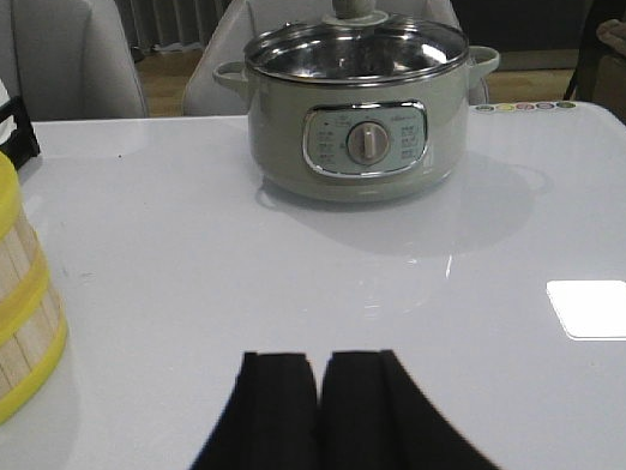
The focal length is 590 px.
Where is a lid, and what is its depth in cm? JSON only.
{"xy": [397, 46], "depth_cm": 60.0}
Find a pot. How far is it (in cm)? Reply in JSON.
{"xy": [355, 95], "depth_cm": 53.4}
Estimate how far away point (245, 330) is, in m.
0.464
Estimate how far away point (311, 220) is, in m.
0.604
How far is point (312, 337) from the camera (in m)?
0.450
